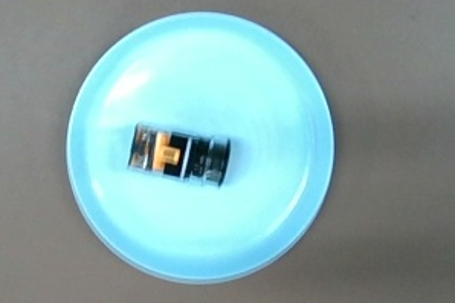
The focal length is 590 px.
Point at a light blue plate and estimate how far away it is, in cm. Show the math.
Location: (193, 72)
Endpoints: (200, 13), (200, 282)
Span in the image = 282 - 13 = 269 px
Physical span ≈ 18.8 cm
Depth = focal length * physical span / span in the image = 590 * 18.8 / 269 = 41.2 cm
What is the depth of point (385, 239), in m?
0.44
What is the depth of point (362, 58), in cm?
40.9
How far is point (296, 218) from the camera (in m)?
0.42
